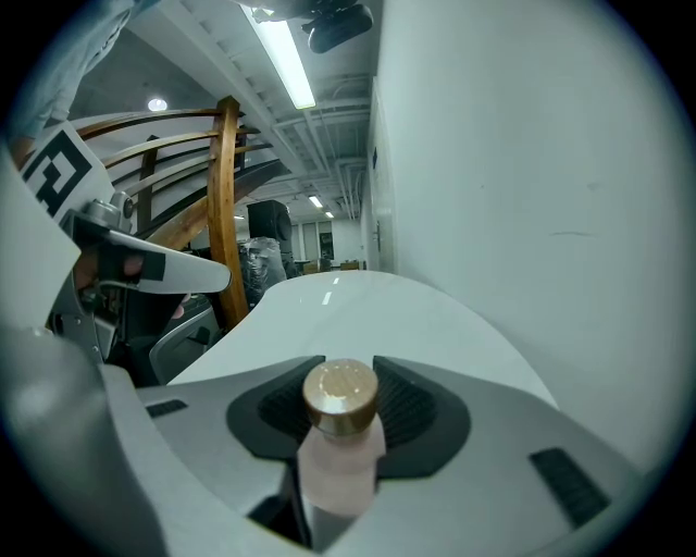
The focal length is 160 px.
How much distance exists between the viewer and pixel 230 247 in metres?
0.916

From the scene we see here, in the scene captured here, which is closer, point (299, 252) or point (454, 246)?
point (454, 246)

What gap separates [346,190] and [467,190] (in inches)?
96.69

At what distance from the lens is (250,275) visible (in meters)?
1.326

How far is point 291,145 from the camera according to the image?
1.442 metres

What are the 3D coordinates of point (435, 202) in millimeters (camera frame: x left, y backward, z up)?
(-263, -444, 228)

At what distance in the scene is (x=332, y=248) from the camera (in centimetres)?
298.7

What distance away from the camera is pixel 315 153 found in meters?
1.539

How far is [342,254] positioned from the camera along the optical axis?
9.922 feet

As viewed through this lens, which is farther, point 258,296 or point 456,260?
point 258,296

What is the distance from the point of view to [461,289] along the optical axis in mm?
356

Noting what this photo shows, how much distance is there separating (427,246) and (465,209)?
0.228 m

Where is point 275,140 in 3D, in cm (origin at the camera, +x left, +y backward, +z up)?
(71.3, -123.9, 132.4)

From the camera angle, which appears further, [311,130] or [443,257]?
[311,130]

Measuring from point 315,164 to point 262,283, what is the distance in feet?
4.999

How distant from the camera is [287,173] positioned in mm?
1860

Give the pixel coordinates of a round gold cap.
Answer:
(339, 397)

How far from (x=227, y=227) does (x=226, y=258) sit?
196 millimetres
